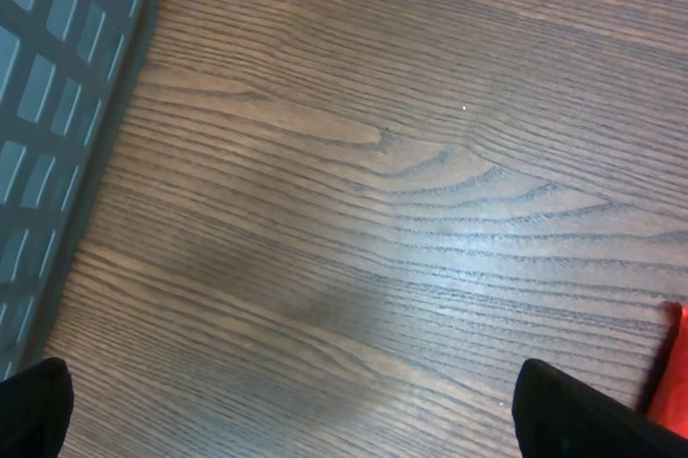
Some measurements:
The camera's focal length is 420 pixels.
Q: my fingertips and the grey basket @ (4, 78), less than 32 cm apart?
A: Yep.
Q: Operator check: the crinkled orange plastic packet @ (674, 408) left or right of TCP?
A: I'd say right.
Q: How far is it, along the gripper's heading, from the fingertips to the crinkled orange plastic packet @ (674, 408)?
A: 3.1 in forward.
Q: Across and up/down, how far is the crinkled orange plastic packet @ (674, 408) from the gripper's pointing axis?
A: The gripper should go 7.7 in right and 3.8 in down.
